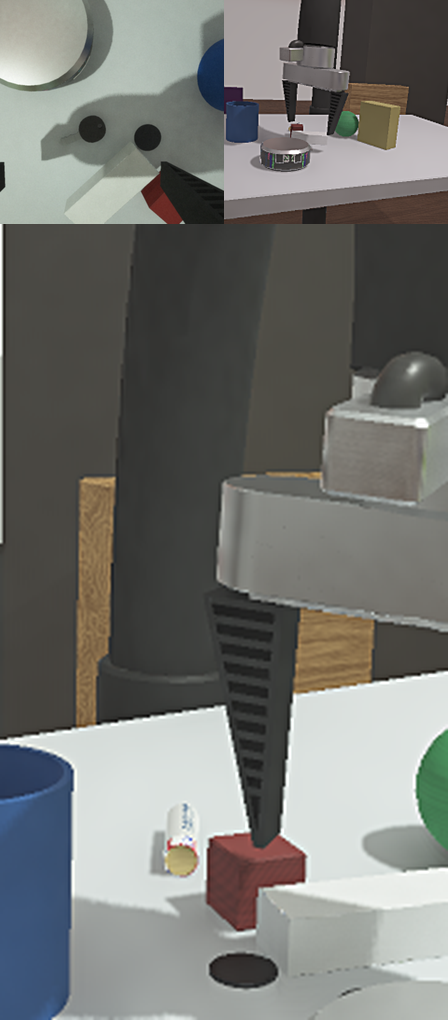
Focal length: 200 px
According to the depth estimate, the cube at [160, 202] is 15.8 centimetres from the camera.
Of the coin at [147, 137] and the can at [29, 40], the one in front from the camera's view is the can.
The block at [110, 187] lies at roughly 15.9 centimetres from the camera.
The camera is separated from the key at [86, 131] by 17.1 centimetres.
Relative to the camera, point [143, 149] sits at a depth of 17.9 centimetres.
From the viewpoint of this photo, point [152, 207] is 15.8 centimetres away.
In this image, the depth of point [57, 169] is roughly 17.5 centimetres.
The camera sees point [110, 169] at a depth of 16.0 centimetres.
